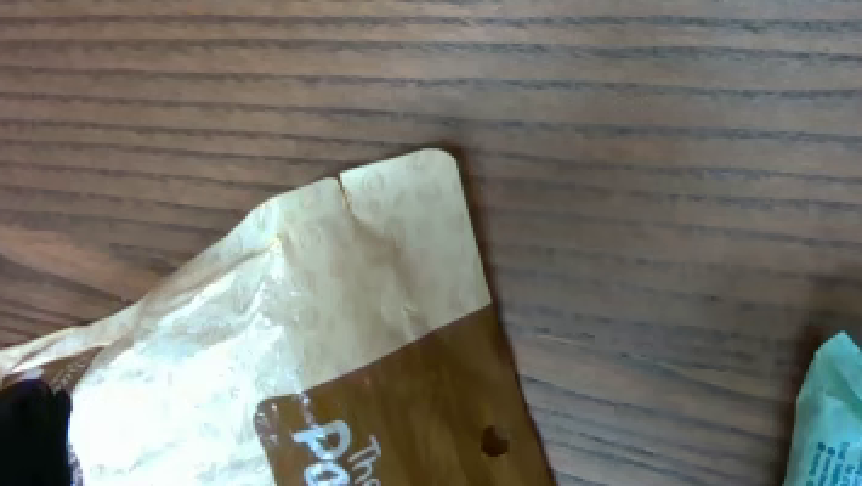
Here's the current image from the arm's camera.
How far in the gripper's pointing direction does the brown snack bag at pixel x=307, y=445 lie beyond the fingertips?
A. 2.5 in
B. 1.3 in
A
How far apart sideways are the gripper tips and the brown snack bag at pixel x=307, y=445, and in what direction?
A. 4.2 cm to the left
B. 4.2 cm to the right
A
